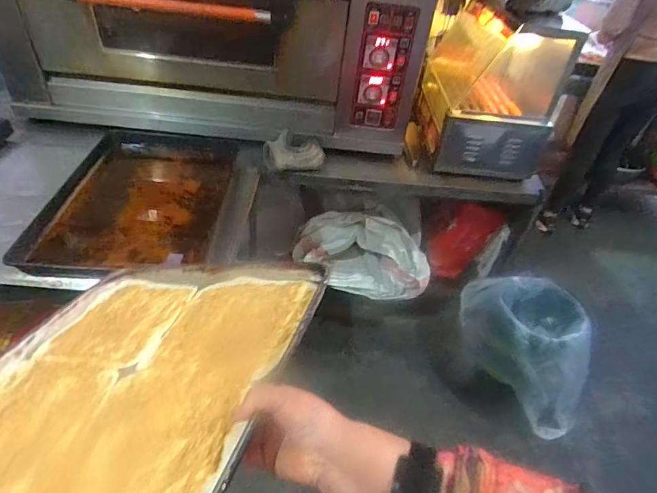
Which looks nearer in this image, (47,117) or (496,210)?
(47,117)

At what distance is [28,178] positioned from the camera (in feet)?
4.236

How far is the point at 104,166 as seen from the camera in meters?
1.236

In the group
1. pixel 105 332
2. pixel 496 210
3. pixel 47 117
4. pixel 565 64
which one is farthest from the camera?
pixel 496 210

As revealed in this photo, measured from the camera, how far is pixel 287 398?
0.366 m

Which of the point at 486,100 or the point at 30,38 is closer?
the point at 30,38

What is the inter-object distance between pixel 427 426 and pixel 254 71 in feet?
4.601

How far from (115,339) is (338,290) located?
123.9 cm

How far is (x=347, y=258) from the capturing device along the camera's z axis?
69.94 inches

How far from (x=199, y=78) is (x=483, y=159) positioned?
101.6 centimetres

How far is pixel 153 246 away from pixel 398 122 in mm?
862

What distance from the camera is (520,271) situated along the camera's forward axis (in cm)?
171.3

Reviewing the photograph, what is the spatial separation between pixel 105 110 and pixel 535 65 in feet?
4.697

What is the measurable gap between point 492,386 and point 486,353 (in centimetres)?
11.7

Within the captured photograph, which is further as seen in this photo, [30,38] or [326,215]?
[326,215]

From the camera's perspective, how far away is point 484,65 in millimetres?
1254

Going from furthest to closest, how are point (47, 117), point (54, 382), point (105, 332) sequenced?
point (47, 117)
point (105, 332)
point (54, 382)

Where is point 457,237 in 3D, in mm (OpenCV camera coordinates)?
(542, -39, 1765)

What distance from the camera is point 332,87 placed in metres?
1.346

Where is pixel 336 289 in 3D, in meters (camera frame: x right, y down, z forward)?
(0.035, 0.180, 1.750)

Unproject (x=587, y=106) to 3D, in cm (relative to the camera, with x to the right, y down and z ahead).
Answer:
(121.8, -65.9, 197.1)

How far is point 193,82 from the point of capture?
1.420 m

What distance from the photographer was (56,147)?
1368 millimetres
